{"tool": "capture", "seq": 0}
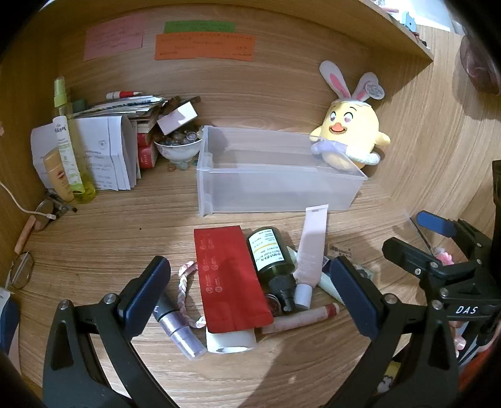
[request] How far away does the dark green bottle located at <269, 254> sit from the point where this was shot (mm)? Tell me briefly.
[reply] 183 mm from the camera.
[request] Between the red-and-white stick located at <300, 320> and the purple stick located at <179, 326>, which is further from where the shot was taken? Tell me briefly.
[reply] the red-and-white stick
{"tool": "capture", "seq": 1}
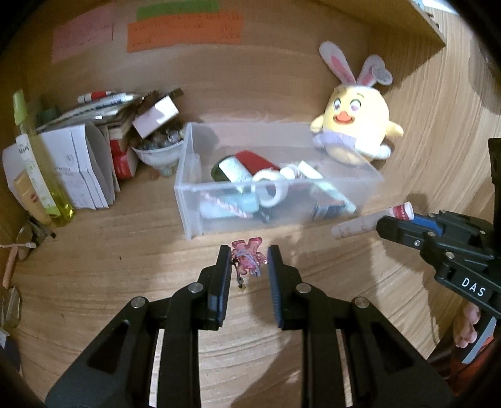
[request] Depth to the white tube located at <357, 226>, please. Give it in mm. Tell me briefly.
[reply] 157 mm or so.
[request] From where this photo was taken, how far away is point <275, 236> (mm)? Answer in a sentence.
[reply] The camera is 228 mm from point <275, 236>.
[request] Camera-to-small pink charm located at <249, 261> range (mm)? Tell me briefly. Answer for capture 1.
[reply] Estimated at 125 mm.
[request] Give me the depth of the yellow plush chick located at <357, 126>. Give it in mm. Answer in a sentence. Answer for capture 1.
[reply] It's roughly 299 mm from the lens.
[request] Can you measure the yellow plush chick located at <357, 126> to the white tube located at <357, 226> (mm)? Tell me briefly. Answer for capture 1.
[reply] Around 240 mm.
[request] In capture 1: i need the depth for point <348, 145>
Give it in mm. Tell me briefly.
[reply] Somewhere near 291 mm.
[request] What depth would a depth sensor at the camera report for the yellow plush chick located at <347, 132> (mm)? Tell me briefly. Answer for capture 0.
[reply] Maybe 359 mm.
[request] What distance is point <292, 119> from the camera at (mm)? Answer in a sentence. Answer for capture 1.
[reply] Its depth is about 405 mm.
